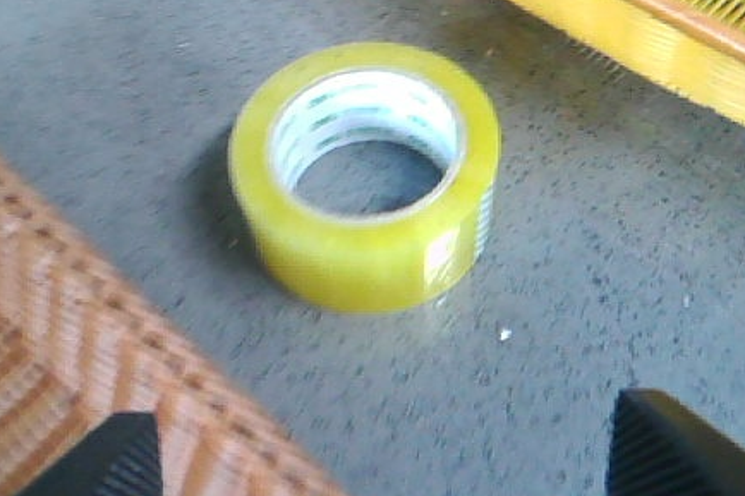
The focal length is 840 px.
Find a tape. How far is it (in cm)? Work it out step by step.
Position in the image: (354, 93)
Opposite edges: (363, 43), (363, 311)
Span in pixels = 311 - 43 = 268 px
Actual span: about 11.0 cm
Depth = focal length * actual span / span in pixels = 840 * 11.0 / 268 = 34.5 cm
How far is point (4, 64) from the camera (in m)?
0.412
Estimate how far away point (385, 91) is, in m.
0.350
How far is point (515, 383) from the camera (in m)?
0.323
